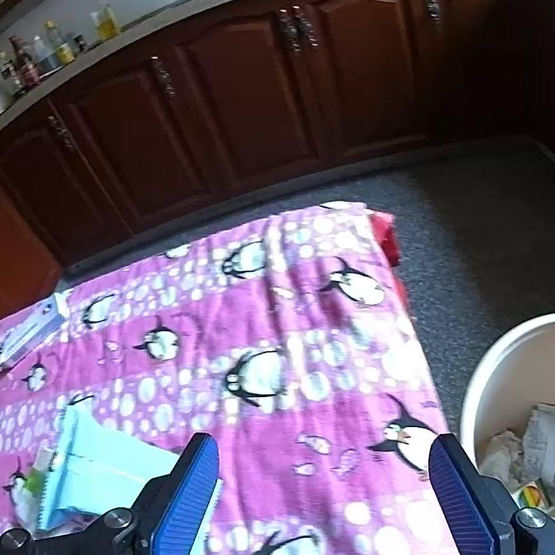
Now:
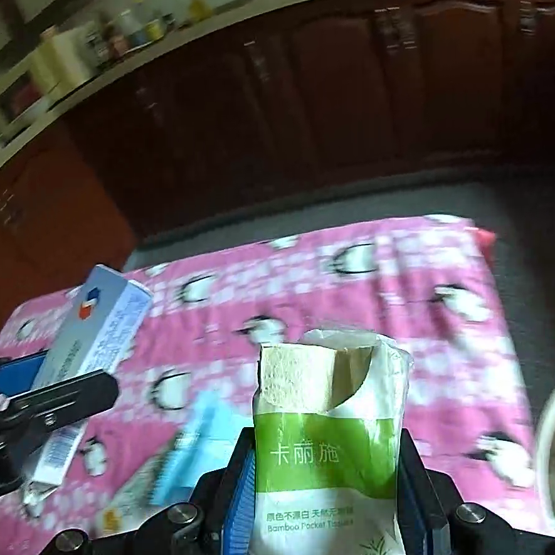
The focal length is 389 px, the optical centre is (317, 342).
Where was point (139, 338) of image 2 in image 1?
[49, 367]
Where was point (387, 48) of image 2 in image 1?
[292, 48]
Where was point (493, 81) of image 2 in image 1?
[402, 70]
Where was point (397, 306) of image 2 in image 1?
[288, 300]
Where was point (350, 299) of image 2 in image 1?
[242, 299]
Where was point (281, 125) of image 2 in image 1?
[191, 137]
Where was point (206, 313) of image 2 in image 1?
[107, 333]
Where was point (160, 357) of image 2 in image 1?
[68, 383]
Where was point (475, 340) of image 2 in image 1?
[373, 324]
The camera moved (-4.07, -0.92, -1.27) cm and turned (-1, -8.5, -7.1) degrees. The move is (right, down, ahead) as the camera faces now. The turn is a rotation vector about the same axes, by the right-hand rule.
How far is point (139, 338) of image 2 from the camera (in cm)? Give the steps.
Same point in image 1: (49, 367)
Lens distortion: too large to triangulate
Estimated depth: about 41.7 cm
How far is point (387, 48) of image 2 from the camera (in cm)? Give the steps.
Same point in image 1: (292, 48)
Lens distortion: too large to triangulate
Estimated depth: about 88.4 cm
